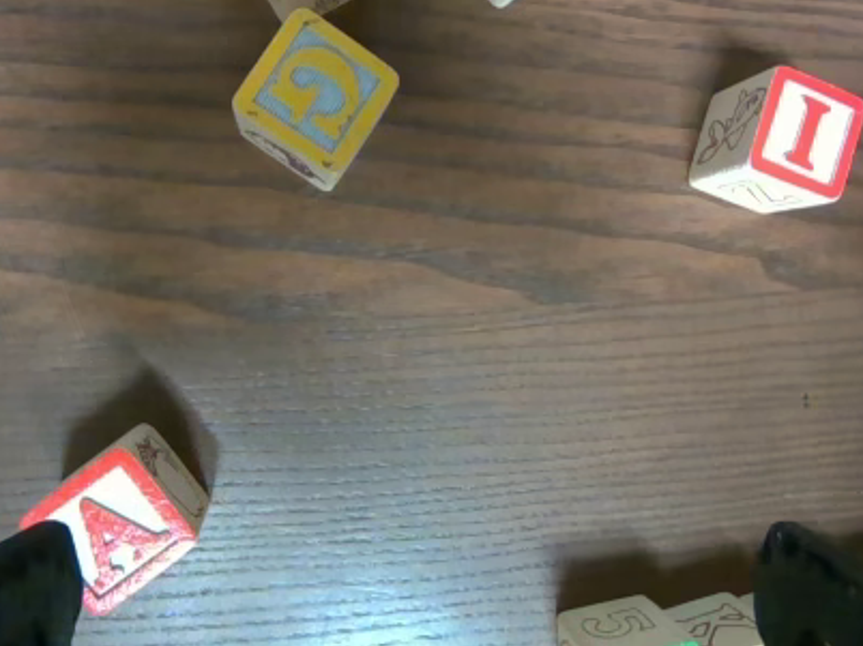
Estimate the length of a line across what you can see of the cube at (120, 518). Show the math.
True span ~ 3.1 cm
Edges: (80, 468), (162, 570)
Span in the image = sqrt((162 - 80)**2 + (570 - 468)**2) = 131 px
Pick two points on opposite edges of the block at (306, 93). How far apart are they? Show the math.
True span ~ 3.1 cm
Edges: (258, 61), (368, 136)
Span in the image = sqrt((368 - 258)**2 + (136 - 61)**2) = 133 px
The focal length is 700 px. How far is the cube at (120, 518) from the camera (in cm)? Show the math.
Depth = focal length * true span / span in the image = 700 * 3.1 / 131 = 16.6 cm
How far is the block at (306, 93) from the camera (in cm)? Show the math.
Depth = focal length * true span / span in the image = 700 * 3.1 / 133 = 16.3 cm
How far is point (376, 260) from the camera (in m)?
0.201
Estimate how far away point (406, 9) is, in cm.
20.0
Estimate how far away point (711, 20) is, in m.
0.216
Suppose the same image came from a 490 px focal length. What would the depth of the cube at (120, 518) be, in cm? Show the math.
Depth = focal length * true span / span in the image = 490 * 3.1 / 131 = 11.6 cm
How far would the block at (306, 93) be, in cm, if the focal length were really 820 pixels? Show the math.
Depth = focal length * true span / span in the image = 820 * 3.1 / 133 = 19.1 cm
